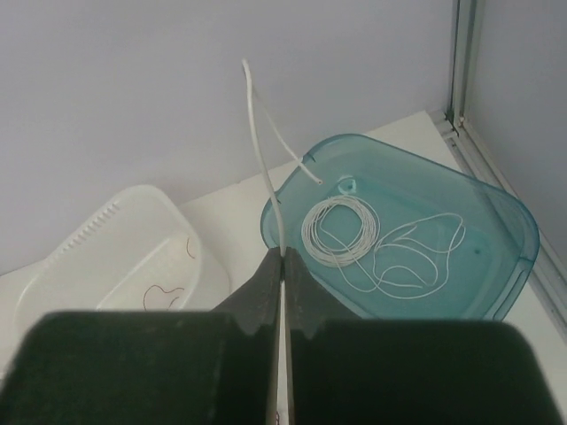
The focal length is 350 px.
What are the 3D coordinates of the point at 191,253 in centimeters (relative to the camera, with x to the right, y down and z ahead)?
(-18.6, 7.4, 69.2)

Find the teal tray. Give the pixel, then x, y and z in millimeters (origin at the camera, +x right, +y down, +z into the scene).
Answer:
(496,220), at (305, 6, 493)

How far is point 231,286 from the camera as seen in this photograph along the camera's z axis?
634 millimetres

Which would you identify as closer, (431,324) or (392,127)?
(431,324)

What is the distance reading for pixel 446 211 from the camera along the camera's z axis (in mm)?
554

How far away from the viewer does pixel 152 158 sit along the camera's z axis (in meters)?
0.644

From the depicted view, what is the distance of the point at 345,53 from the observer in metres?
0.538

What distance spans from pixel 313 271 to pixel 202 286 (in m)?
0.186

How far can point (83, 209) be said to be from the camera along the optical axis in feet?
2.369

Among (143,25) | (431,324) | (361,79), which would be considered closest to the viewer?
(431,324)

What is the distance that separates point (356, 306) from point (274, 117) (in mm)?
352

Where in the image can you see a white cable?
[255, 135]

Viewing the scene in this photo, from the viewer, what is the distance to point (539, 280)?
1.559ft

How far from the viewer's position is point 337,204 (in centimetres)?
62.9

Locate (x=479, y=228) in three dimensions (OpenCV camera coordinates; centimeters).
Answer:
(29.8, 1.8, 52.3)

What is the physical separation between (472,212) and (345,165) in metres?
0.224

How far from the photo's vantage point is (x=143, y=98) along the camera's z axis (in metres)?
0.535

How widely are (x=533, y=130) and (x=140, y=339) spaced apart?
567mm

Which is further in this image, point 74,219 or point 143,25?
point 74,219
